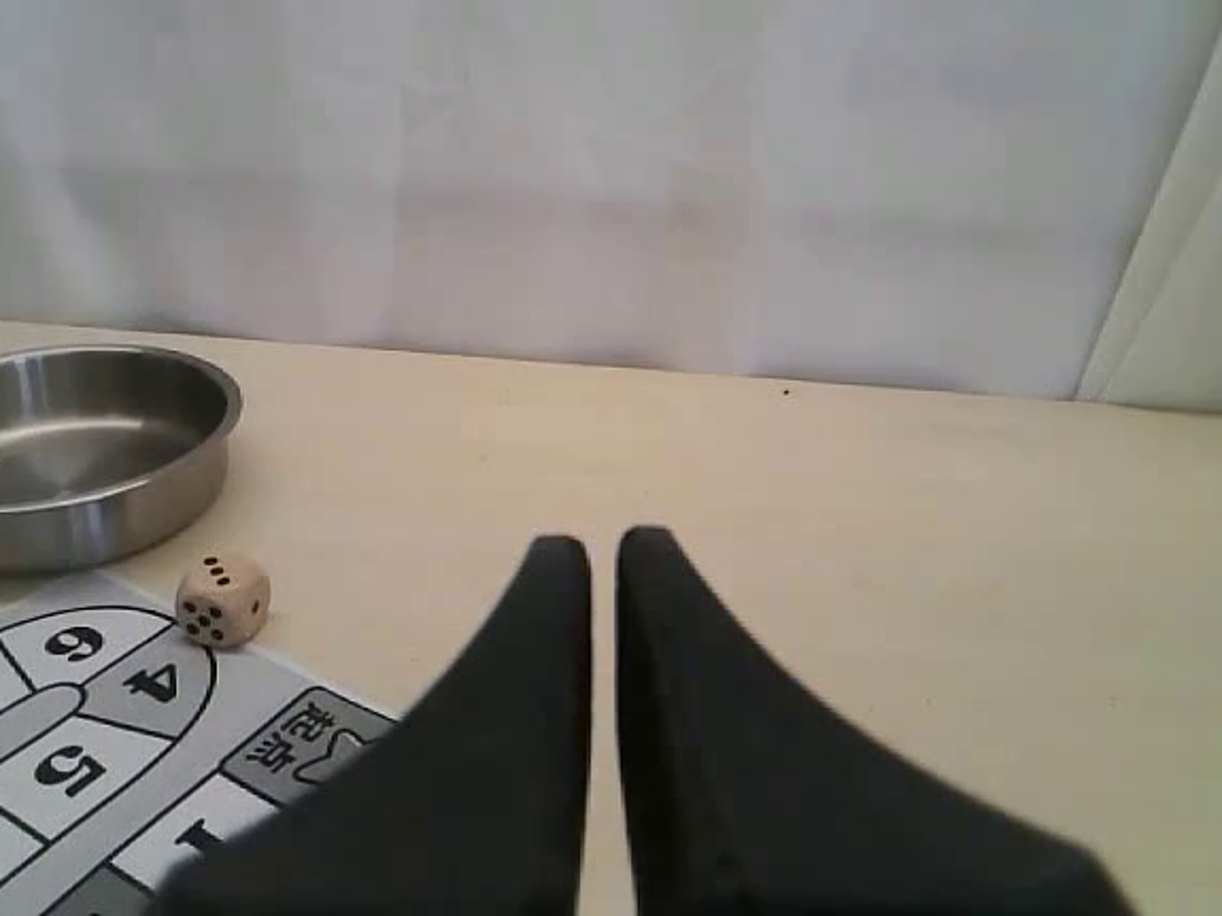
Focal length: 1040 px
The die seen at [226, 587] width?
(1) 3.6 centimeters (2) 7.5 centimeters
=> 1
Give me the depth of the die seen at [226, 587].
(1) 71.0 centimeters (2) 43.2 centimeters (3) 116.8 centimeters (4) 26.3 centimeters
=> 2
